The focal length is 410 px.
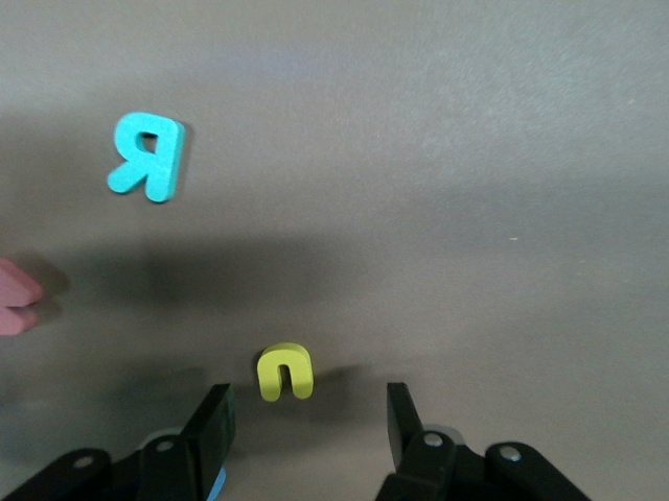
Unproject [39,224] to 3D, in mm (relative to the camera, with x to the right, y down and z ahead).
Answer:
(-133, -12, 179)

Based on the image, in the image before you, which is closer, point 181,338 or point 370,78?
point 370,78

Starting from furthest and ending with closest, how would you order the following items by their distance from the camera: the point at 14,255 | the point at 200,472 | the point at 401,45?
the point at 14,255, the point at 401,45, the point at 200,472

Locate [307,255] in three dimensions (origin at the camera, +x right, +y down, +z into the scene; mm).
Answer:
(-13, 1, 177)

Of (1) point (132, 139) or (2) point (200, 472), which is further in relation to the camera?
(1) point (132, 139)

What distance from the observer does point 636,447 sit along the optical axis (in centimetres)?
18.8

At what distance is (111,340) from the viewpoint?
7.37 inches

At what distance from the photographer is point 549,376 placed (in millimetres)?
183

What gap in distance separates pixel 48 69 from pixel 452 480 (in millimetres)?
211

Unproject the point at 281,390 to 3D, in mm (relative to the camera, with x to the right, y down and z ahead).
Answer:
(-25, 64, 186)

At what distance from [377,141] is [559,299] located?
0.346 ft

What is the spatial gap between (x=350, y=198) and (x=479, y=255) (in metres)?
0.061

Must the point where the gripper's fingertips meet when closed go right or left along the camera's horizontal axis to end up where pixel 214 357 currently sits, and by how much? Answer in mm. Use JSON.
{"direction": "left", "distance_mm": 46}

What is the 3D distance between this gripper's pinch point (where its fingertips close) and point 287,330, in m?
0.033

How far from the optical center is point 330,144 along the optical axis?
169mm

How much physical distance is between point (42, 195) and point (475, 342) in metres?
0.203

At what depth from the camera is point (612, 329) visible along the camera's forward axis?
0.179m

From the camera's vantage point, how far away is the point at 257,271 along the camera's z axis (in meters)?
0.179

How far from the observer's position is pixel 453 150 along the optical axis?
6.61 inches

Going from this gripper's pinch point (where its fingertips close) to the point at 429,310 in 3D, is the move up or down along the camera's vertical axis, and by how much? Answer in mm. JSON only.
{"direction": "up", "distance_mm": 34}

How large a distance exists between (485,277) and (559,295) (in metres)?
0.034

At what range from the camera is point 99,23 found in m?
0.164

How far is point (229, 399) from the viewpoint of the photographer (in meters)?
0.151

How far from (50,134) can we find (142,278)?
0.238ft

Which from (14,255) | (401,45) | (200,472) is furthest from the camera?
(14,255)

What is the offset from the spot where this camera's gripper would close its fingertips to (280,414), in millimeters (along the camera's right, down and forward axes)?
(-16, 17, 27)
